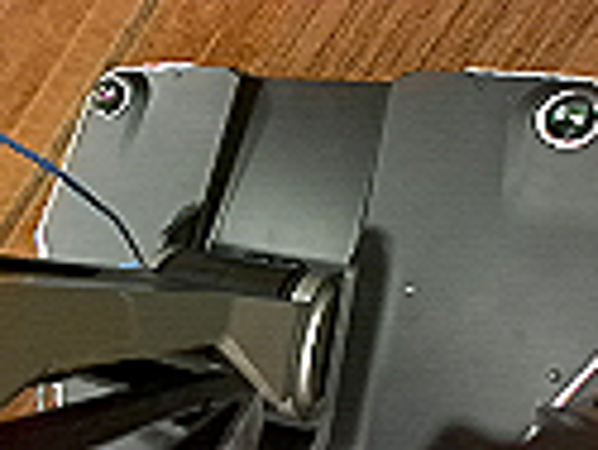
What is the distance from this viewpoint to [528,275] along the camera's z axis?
14.45 inches

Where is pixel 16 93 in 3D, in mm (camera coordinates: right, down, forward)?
(-663, -312, 1078)

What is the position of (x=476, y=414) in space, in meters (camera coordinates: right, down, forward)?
(0.148, 0.159, 0.351)

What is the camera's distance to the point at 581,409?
33.6 cm

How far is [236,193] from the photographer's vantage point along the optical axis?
52.0 cm

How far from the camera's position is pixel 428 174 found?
416 mm

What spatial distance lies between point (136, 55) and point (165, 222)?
59.9cm

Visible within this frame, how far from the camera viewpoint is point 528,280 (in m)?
0.37

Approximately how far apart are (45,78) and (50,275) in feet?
3.32

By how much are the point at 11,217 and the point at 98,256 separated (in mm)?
628

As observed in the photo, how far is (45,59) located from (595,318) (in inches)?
47.03

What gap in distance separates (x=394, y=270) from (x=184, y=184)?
0.26 meters

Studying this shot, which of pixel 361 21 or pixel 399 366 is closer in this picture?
pixel 399 366

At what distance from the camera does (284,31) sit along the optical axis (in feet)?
2.70

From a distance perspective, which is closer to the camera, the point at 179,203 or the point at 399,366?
the point at 399,366

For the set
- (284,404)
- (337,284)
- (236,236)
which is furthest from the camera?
(236,236)

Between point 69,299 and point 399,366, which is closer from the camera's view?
point 69,299

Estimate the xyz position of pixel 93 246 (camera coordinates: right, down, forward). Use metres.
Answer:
(-0.243, 0.026, 0.536)

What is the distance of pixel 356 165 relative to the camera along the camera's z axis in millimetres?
479

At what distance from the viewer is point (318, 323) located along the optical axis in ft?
1.10

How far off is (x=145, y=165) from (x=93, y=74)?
0.59 m

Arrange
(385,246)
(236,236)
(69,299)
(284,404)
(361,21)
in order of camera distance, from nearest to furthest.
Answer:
1. (69,299)
2. (284,404)
3. (385,246)
4. (236,236)
5. (361,21)

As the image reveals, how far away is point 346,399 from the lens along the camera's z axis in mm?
381
